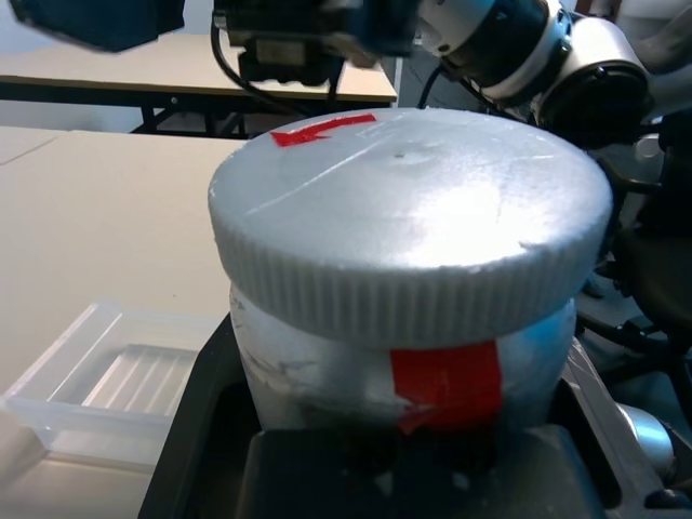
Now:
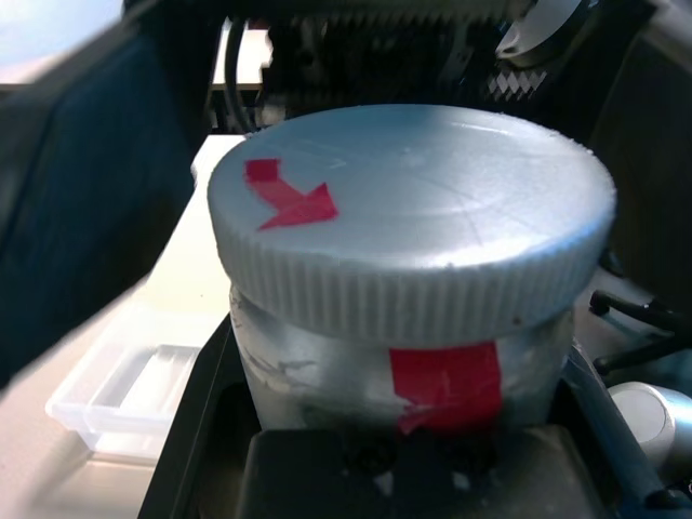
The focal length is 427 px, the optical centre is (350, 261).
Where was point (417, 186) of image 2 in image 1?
moved
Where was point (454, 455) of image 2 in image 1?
on the gripper
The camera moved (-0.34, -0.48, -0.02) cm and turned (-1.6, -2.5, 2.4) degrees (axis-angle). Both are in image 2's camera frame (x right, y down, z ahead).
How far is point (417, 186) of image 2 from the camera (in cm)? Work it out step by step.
Match in image 1: it moved, so can't triangulate
Depth by eye: about 6.2 cm
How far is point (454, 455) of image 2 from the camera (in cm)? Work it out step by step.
Match in image 1: it moves with the camera, so can't triangulate
Depth by eye: about 6.1 cm
